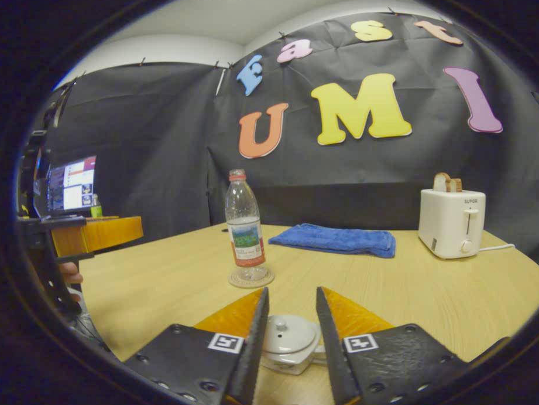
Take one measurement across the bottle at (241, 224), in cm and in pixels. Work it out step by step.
Physical size ~ 6.0 cm
Endpoints: (227, 227), (260, 222)
Apparent size = sqrt((260 - 227)**2 + (227 - 222)**2) = 33 px
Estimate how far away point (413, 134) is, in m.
0.45
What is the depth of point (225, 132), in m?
0.91
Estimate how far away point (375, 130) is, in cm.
52.6
